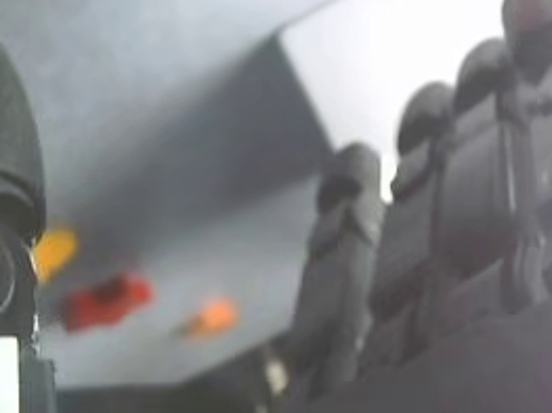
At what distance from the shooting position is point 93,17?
239 millimetres

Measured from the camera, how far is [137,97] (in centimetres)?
29.0

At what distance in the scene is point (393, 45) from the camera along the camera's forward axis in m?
0.269

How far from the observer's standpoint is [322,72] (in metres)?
0.274

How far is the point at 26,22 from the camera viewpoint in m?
0.228

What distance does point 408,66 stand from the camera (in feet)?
0.869
